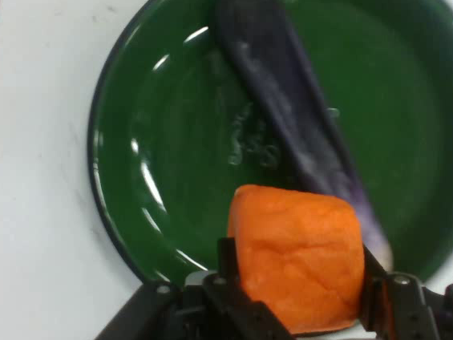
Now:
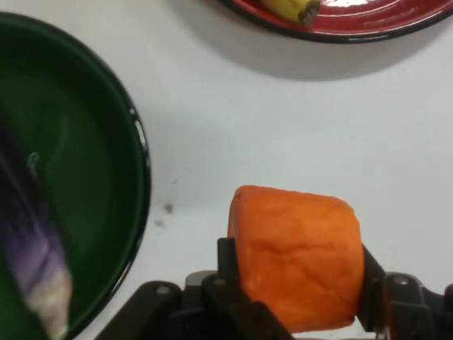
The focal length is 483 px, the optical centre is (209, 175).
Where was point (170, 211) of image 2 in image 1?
out of view
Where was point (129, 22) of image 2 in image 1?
out of view
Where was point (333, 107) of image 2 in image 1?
out of view
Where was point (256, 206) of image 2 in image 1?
moved
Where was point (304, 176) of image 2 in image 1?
out of view
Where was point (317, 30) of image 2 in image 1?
out of view
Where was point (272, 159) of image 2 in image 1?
out of view
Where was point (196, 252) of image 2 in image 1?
out of view
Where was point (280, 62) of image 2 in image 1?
out of view
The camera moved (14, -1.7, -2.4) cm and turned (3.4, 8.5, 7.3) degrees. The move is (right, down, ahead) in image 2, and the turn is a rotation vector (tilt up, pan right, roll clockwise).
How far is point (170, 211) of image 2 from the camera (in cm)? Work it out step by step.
In image 1: out of view, so can't triangulate
Depth by eye ≈ 31.2 cm
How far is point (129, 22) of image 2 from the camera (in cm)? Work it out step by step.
In image 1: out of view, so can't triangulate
Depth by eye ≈ 32.6 cm
